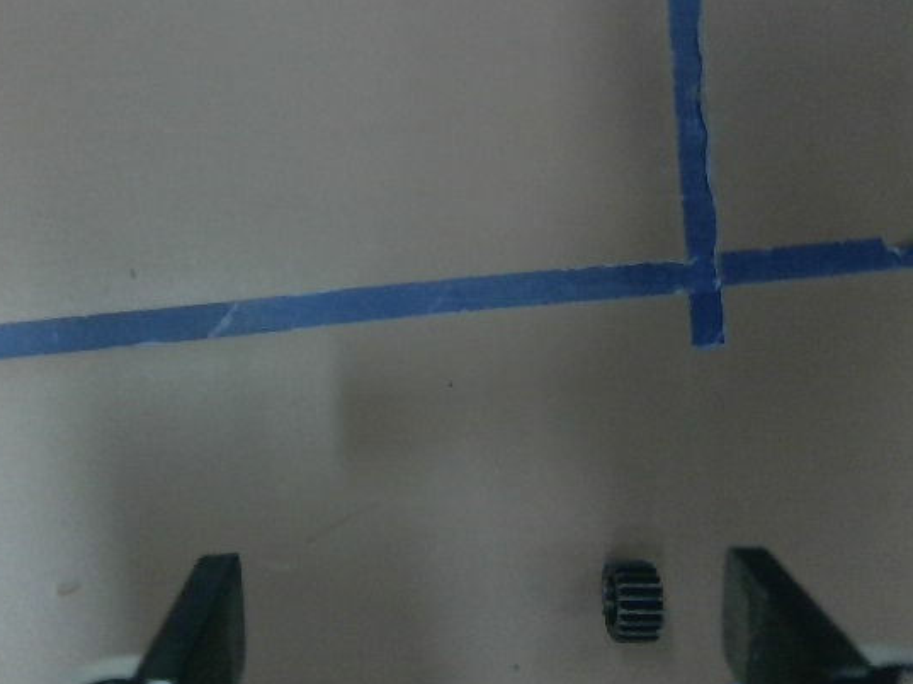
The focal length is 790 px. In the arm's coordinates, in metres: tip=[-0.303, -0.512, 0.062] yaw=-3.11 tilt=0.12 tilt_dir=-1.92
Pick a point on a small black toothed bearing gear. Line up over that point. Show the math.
Small black toothed bearing gear: pixel (633, 589)
Spot straight below the gripper: (450, 482)
Gap right in the image ≈ 0.050 m
Gap up in the image ≈ -0.030 m
Image right, in the arm's axes = (cos(yaw), sin(yaw)) = (cos(-3.11), sin(-3.11)) = (-1.000, -0.032)
Image up, in the arm's axes = (-sin(yaw), cos(yaw)) = (0.032, -1.000)
Move = gap right × image right + gap up × image up = 0.050 × (-1.000, -0.032) + (-0.030) × (0.032, -1.000) = (-0.051, 0.028) m
Goal = tip + move = (-0.303, -0.512) + (-0.051, 0.028) = (-0.354, -0.484) m
Length of the move = √((-0.051)² + 0.028²) = 0.058 m
Lined up before the move (within 0.02 m)? 0.058 ≥ 0.02, so no
